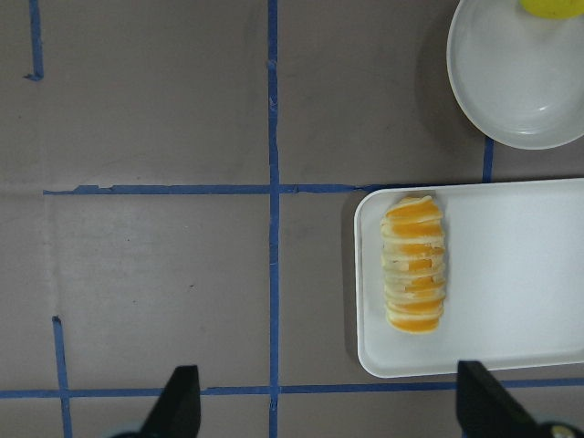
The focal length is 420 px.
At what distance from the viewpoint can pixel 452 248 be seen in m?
0.48

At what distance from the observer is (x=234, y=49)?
443 millimetres

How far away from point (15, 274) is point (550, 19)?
0.64 meters

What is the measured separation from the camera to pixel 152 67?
1.453ft

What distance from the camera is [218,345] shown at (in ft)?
1.62

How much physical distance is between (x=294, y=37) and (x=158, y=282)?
30.4 cm

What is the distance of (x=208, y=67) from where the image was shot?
0.45 meters

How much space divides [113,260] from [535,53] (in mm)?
511

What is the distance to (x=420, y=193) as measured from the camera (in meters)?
0.47

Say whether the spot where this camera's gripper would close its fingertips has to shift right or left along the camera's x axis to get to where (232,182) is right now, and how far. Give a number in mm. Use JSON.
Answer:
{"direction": "left", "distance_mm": 79}

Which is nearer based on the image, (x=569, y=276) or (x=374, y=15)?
(x=374, y=15)

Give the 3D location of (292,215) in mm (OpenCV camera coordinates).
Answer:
(-2, -4, 472)

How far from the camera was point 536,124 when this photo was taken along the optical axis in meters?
0.46

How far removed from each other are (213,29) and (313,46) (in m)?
0.11

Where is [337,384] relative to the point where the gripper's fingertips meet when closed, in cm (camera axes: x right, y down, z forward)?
(4.0, 14.0, 34.6)

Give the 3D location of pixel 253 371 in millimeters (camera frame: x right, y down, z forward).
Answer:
(-48, 180, 499)

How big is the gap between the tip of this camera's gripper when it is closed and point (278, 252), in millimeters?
320

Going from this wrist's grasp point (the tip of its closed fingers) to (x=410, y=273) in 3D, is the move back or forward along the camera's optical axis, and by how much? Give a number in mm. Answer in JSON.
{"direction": "forward", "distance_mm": 282}

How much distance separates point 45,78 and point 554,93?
54.2cm

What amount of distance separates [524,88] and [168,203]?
406 mm

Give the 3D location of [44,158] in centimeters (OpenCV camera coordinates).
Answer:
(-26.6, -6.5, 45.2)

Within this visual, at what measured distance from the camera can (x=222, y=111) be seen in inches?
17.81

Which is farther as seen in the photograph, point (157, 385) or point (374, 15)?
point (157, 385)

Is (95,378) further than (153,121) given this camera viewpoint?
Yes

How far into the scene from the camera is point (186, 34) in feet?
1.44
